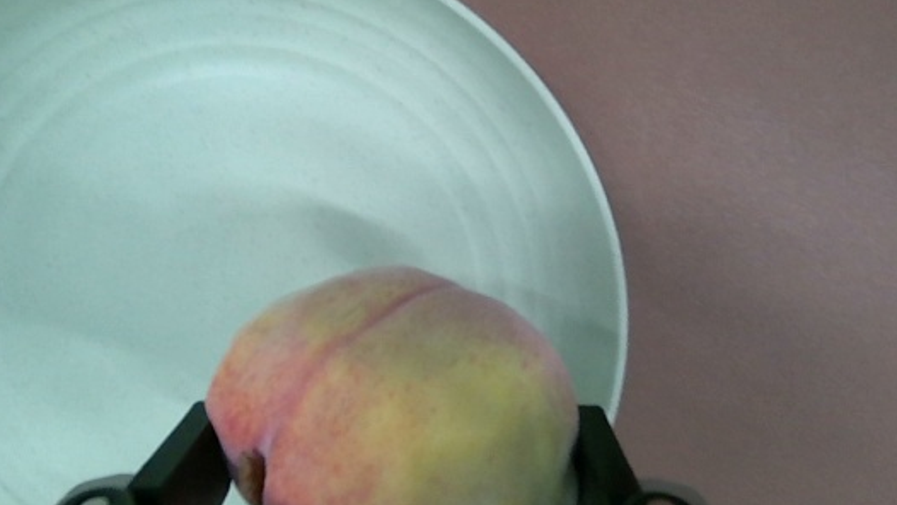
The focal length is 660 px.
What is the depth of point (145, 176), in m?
0.194
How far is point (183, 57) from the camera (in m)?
0.188
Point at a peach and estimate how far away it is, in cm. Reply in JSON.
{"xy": [393, 413], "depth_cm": 12.0}
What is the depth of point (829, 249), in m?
0.211
